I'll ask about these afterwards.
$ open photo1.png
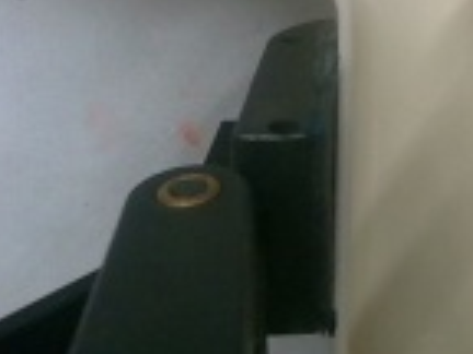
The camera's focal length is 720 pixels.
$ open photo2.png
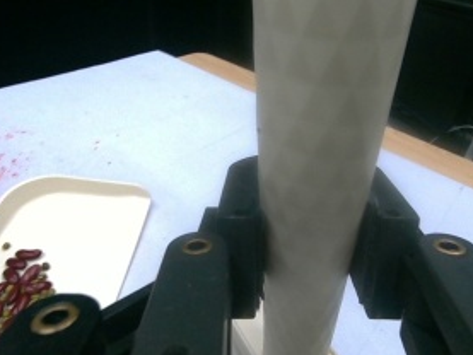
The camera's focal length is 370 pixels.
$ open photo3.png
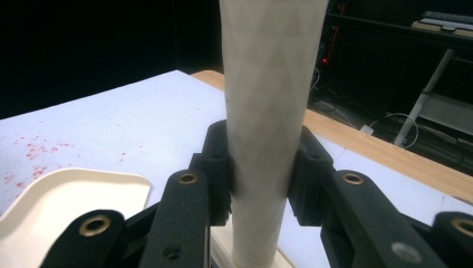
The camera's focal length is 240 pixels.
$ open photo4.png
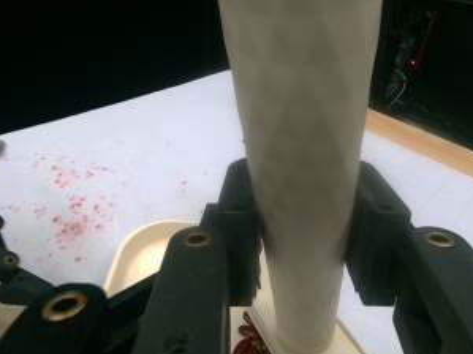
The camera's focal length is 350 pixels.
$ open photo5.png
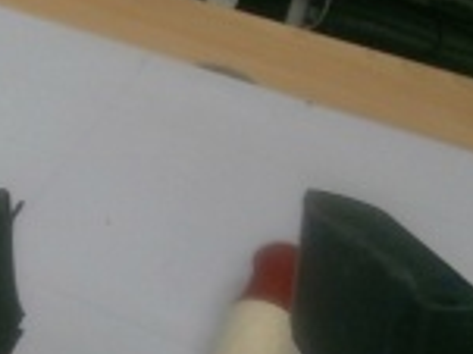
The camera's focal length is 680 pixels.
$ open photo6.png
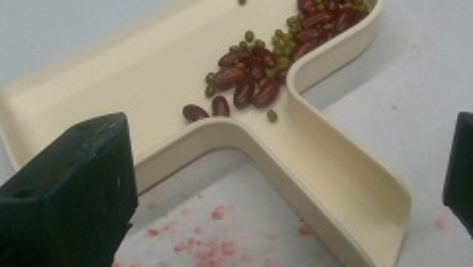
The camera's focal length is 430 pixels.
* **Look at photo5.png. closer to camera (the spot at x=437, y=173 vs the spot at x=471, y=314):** The spot at x=471, y=314
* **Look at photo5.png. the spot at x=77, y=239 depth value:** 241 mm
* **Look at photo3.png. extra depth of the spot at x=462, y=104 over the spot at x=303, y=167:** 1122 mm
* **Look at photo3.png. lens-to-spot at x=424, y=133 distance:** 1590 mm
